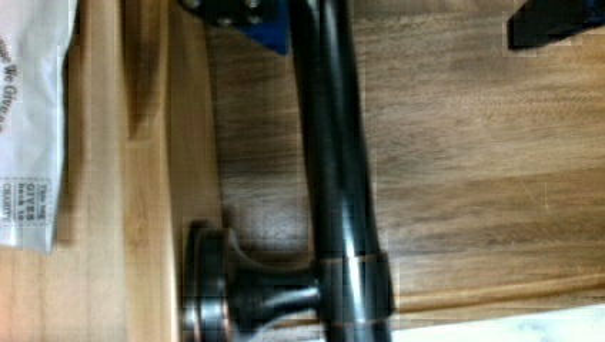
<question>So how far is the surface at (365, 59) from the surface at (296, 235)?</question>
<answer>94 mm.</answer>
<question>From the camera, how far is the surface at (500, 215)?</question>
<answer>214 mm.</answer>
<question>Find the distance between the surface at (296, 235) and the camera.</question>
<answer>208 mm.</answer>
